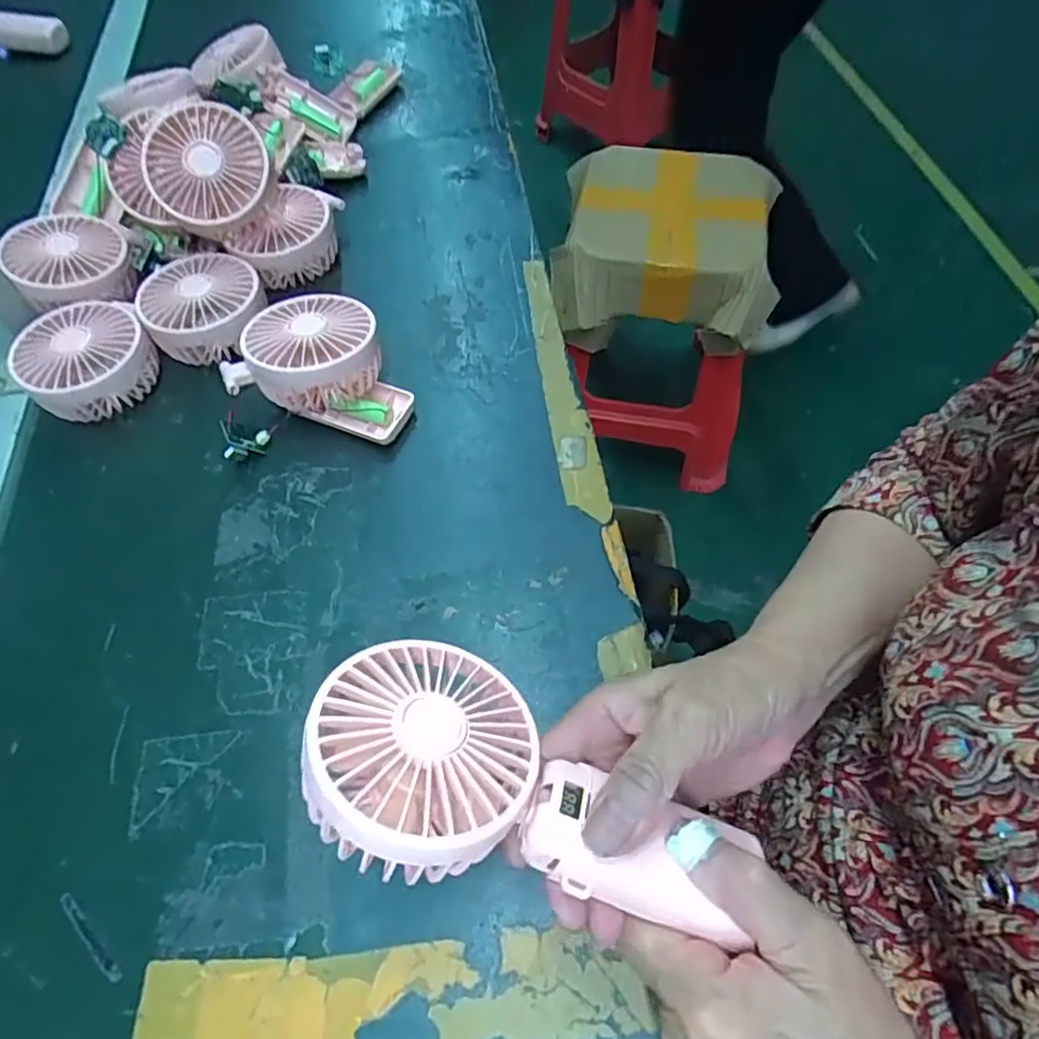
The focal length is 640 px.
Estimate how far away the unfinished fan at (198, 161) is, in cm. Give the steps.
Edge pixels: (207, 100), (208, 239)
Physical size: about 9.9 cm
Size in pixels = sqrt((208 - 207)^2 + (239 - 100)^2) = 139 px
Distance = focal length * physical size / size in pixels = 640 * 9.9 / 139 = 45.6 cm
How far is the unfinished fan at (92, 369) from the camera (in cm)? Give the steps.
Edge pixels: (6, 362), (159, 362)
Physical size: about 10.9 cm
Size in pixels = 159 - 6 = 153 px
Distance = focal length * physical size / size in pixels = 640 * 10.9 / 153 = 45.6 cm
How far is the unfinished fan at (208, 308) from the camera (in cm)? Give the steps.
Edge pixels: (134, 304), (267, 304)
Physical size: about 9.9 cm
Size in pixels = 267 - 134 = 133 px
Distance = focal length * physical size / size in pixels = 640 * 9.9 / 133 = 47.6 cm
